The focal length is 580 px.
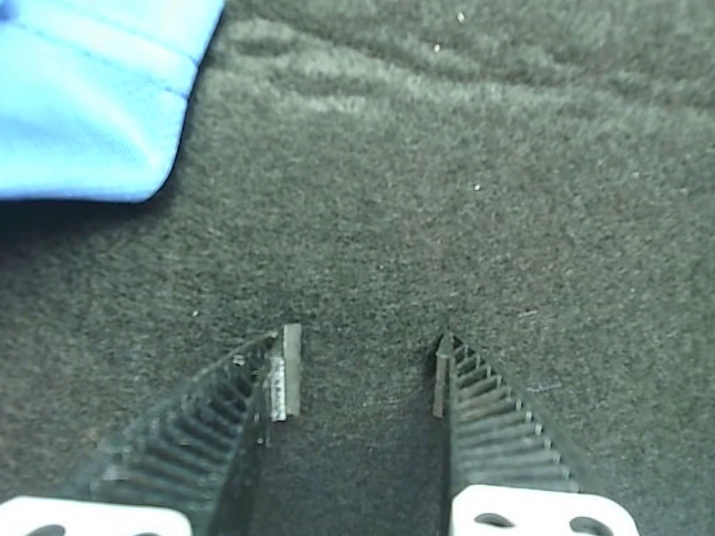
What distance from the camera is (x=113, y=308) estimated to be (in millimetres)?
133

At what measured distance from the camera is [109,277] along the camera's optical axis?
133mm

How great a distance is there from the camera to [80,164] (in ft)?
0.404

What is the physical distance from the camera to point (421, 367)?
0.142 metres

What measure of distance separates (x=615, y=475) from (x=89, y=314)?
136 mm

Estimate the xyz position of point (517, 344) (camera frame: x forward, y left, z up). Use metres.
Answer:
(0.144, -0.040, -0.019)

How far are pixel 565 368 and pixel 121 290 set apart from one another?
0.109m

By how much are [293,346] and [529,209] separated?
6.6cm

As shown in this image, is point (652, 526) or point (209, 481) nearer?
point (209, 481)

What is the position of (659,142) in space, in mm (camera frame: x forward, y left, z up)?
(149, -77, 32)

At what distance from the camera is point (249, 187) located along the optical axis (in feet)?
0.436

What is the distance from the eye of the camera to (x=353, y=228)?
5.37 inches

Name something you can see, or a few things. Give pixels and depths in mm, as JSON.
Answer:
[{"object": "blue shirt", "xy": [60, 89], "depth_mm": 118}]

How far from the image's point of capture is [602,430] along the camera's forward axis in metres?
0.150

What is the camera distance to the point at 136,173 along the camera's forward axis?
128 millimetres

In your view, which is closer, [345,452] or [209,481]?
[209,481]

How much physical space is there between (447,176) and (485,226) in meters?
0.015
